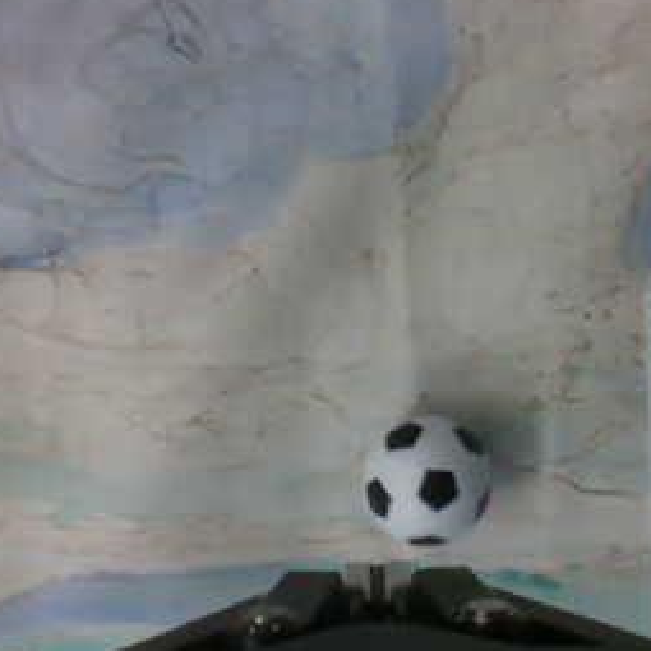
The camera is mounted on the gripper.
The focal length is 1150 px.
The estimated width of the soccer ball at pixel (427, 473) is 3 centimeters.
